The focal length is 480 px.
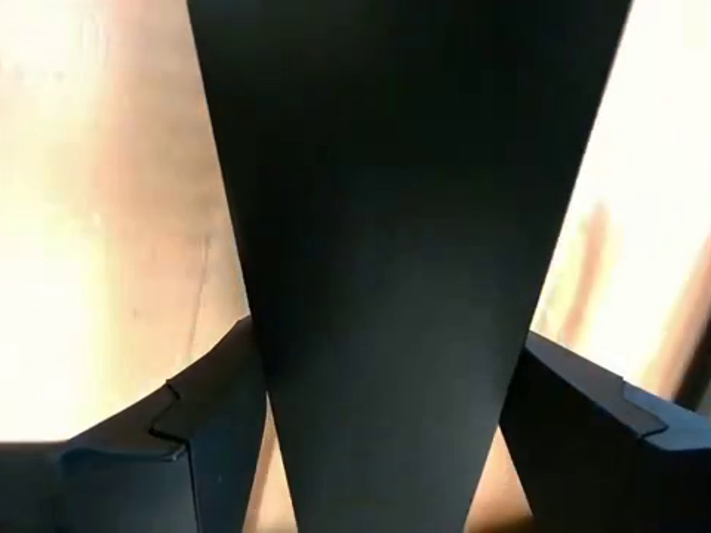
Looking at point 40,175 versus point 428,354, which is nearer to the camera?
point 428,354

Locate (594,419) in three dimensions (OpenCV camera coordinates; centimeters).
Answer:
(3.4, 2.2, 6.7)

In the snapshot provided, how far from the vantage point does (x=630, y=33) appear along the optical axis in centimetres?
23.2

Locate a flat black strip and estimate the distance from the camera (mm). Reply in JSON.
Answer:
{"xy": [394, 222], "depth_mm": 65}

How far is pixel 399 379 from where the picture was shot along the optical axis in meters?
0.083

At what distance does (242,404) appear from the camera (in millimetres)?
78

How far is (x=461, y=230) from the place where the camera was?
65 millimetres

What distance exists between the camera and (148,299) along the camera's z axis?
0.633ft

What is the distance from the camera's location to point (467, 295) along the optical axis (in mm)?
72

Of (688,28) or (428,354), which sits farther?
(688,28)

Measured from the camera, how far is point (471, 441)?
0.094 m

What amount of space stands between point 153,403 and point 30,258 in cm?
14.1

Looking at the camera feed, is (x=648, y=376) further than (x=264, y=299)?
Yes

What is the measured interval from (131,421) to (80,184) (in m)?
0.138

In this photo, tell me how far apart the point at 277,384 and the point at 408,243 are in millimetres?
37

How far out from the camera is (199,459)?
0.061m

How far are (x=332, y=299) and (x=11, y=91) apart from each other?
5.86 inches

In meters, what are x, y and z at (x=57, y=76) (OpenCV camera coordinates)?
(-0.099, -0.063, 0.157)
